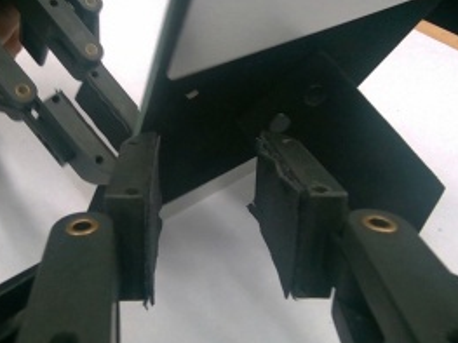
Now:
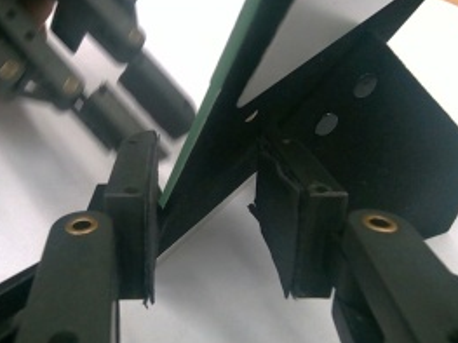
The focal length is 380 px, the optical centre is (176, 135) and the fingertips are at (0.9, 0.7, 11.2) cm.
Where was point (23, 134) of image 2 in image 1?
out of view
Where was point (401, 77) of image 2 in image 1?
[350, 94]
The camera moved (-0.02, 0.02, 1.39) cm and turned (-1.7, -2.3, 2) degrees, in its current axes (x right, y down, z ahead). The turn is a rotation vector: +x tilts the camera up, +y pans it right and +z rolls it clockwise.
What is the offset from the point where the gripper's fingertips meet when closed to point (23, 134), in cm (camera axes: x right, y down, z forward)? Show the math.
Match in image 1: out of view, so can't triangulate
Depth ~ 22.4 cm
Right of the camera = (x - centre x) * depth / focal length = (23 - 176) * 22.4 / 380 = -9.0 cm
Down from the camera = (y - centre y) * depth / focal length = (134 - 135) * 22.4 / 380 = -0.1 cm
From the fingertips = (right, down, depth) - fingertips = (-9.0, -0.1, 22.4) - (0.9, 0.7, 11.2) = (-9.9, -0.8, 11.2) cm
Between the fingers? no
